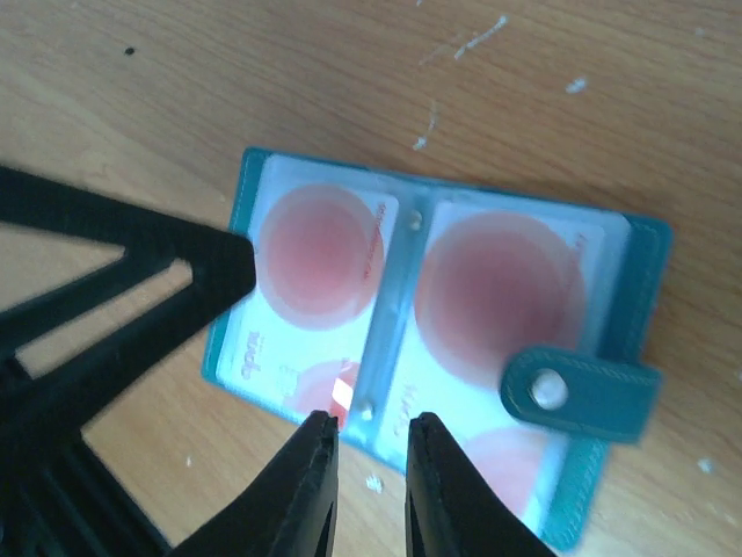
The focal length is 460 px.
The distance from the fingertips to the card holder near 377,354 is 6.3 centimeters.
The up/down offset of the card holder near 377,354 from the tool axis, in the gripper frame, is 2.4 centimeters down.
